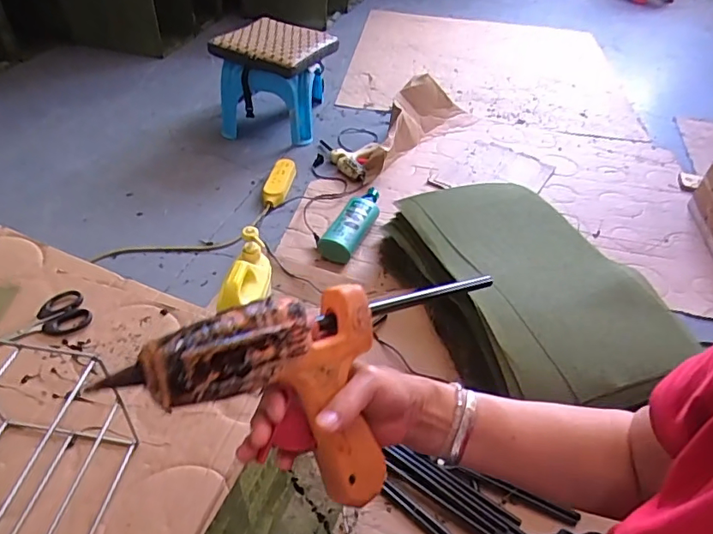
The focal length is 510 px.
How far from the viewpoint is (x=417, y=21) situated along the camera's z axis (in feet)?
7.829

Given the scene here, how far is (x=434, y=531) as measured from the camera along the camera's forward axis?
2.541 feet

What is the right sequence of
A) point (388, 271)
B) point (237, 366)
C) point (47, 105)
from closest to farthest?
point (237, 366) < point (388, 271) < point (47, 105)

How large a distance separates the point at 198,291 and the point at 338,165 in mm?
571

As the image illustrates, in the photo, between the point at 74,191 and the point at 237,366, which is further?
the point at 74,191

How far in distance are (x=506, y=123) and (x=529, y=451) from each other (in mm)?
1532

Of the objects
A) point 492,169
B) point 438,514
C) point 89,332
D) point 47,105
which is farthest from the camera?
point 47,105

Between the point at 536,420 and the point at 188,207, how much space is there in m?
1.116

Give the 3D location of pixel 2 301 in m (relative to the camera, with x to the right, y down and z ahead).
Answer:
(-0.289, 0.028, 0.416)

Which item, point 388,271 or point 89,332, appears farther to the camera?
point 388,271

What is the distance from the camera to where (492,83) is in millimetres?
1955

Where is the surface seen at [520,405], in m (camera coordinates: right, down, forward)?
(0.137, 0.116, 0.429)

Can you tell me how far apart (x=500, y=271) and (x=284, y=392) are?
28.88 inches

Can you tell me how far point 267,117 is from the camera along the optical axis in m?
1.752

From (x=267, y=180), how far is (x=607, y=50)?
5.939 feet

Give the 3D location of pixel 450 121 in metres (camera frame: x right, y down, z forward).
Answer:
(0.308, -0.478, 1.700)

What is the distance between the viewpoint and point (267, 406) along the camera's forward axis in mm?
341

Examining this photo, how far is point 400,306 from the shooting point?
419mm

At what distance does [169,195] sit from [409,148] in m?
0.706

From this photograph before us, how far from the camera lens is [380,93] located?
1.817m

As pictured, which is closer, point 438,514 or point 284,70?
point 438,514

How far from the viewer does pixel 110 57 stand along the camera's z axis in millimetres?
1990

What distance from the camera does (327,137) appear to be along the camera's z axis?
1.609m
